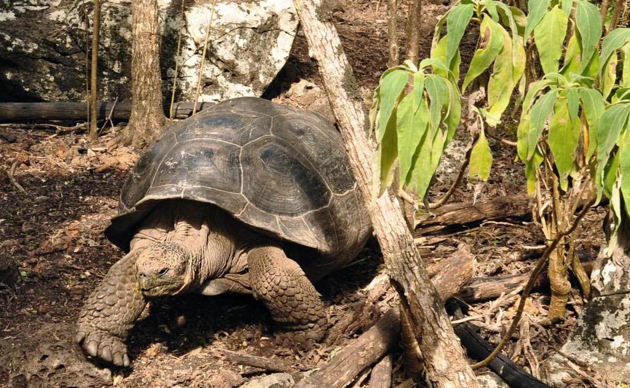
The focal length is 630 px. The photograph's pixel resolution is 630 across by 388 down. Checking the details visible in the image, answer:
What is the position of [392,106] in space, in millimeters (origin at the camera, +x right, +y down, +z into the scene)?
(195, -219, 1586)

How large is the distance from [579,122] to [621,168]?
166mm

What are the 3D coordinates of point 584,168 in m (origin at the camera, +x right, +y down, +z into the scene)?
(0.92, -0.09, 2.15)

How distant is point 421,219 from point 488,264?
137 cm

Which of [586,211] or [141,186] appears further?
[141,186]

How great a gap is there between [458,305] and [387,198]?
1306 millimetres

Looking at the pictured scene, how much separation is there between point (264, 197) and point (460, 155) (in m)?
2.58

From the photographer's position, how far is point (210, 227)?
402cm

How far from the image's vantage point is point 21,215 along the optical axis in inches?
202

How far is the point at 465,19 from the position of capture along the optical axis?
1.75m

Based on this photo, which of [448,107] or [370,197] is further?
[370,197]

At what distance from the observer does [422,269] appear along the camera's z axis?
8.87 feet

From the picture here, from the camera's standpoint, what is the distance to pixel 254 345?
3.92m

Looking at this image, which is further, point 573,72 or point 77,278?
point 77,278

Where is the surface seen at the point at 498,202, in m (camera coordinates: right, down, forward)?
(1.40, 0.07, 4.84)

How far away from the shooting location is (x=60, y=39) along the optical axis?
676 cm

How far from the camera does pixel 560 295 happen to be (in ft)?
11.8

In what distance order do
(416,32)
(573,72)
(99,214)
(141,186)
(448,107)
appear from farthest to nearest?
1. (99,214)
2. (141,186)
3. (416,32)
4. (573,72)
5. (448,107)

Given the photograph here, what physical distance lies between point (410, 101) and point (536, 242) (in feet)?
10.8

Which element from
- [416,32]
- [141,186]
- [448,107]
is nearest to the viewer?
[448,107]

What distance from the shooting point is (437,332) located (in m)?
2.65

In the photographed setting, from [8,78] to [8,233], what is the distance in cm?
260

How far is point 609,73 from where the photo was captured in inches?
81.1
